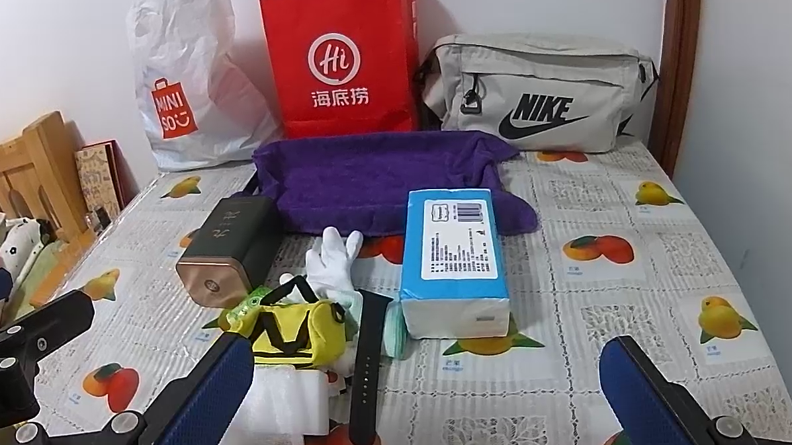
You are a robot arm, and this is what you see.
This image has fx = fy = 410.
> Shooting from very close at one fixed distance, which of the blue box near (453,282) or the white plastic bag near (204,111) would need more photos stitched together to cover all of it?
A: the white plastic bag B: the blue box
A
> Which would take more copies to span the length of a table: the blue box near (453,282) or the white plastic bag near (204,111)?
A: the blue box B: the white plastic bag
A
